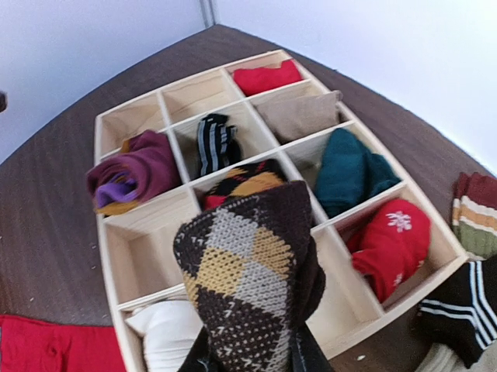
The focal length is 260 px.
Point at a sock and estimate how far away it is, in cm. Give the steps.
Pixel: (220, 151)
Edge pixels: (198, 145), (237, 142)
Size in pixels = sqrt((237 - 198)**2 + (145 - 142)**2) = 39 px
Actual size ~ 4.0 cm
Depth = focal length * actual size / size in pixels = 260 * 4.0 / 39 = 26.7 cm
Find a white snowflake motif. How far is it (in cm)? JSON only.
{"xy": [401, 220], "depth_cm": 18.8}
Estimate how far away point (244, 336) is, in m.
0.064
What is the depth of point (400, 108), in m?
0.331
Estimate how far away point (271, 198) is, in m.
0.090
